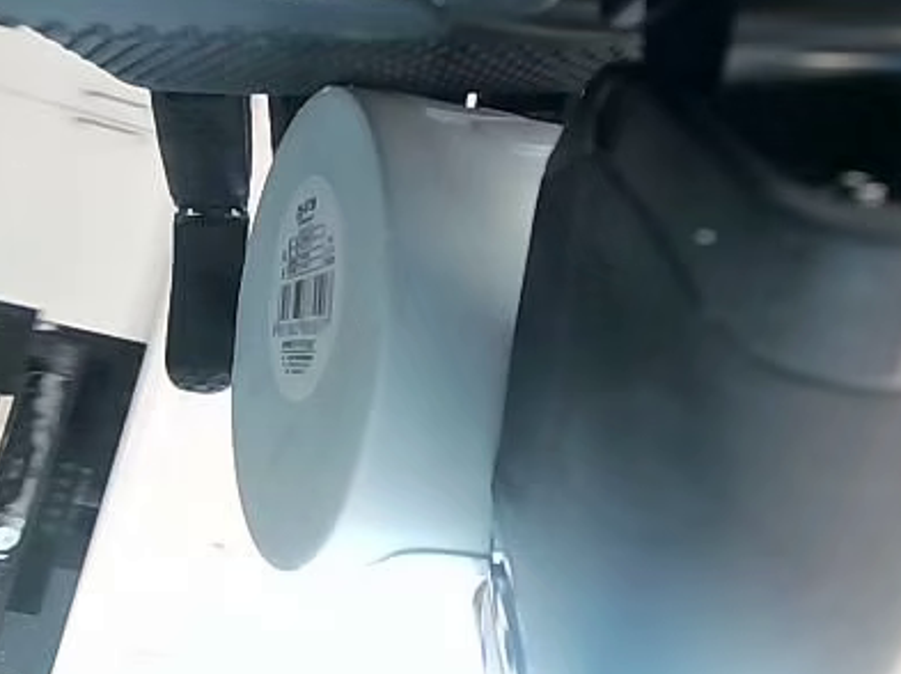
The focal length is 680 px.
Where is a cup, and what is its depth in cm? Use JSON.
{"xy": [367, 340], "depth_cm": 7.0}
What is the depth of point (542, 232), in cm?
6.1
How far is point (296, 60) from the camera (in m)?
0.085
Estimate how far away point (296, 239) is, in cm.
9.2
